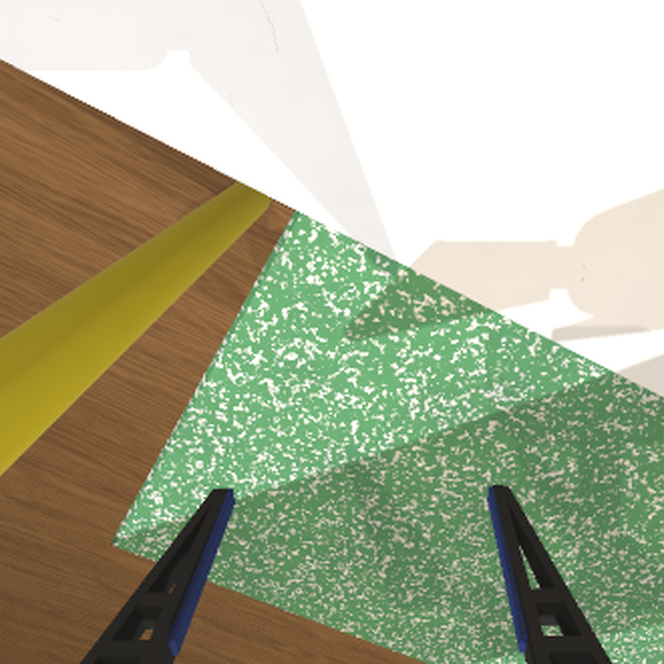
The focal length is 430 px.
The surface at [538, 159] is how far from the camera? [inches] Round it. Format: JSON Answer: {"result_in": 4}
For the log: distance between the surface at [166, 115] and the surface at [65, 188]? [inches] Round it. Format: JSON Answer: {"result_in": 45}
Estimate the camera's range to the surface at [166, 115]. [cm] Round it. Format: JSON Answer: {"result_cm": 12}
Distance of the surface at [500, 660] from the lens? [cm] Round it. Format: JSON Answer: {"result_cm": 25}
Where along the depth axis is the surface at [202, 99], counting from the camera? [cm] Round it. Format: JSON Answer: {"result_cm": 12}
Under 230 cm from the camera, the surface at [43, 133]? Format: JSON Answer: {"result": true}
